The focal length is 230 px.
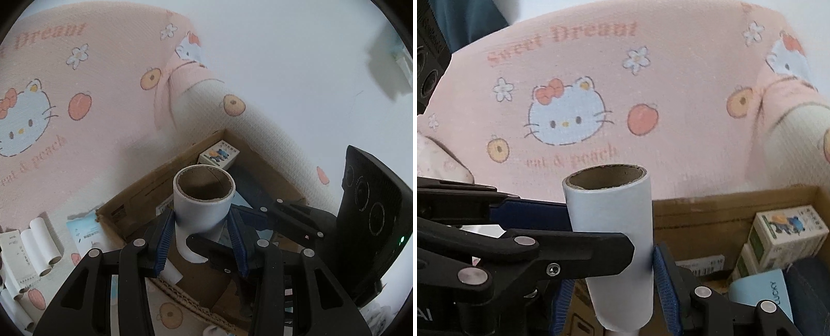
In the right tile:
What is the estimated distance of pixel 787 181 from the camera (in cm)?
27.9

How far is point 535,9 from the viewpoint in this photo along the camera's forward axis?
416 mm

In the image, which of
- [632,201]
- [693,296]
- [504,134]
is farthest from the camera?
[504,134]

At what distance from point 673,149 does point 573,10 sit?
1.152ft

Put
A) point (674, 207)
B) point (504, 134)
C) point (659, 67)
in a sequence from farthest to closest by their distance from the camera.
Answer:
point (504, 134), point (659, 67), point (674, 207)

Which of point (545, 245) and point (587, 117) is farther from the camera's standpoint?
point (587, 117)

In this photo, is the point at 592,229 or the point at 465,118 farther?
the point at 465,118

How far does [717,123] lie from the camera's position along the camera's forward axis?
426 mm

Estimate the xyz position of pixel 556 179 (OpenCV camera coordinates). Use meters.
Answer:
(-0.149, 0.025, 0.502)

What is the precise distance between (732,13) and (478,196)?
0.50 metres

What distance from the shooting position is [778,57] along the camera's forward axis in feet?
1.05

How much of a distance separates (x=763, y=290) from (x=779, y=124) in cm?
25.0

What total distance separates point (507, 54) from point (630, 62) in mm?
267

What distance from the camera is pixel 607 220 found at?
3.70 inches

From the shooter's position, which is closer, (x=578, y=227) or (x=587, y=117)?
(x=578, y=227)

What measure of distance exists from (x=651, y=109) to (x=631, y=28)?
16.8cm

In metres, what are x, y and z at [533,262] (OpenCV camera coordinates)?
(-0.026, 0.027, 0.060)

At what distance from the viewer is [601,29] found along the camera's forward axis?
0.38m

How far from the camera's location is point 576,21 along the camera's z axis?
0.38m

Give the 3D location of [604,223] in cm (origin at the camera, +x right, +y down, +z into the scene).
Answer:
(-0.8, 2.4, 9.5)

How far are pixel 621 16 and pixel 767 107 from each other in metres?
0.31

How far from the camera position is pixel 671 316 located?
0.227ft

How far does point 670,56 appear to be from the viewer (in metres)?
0.40
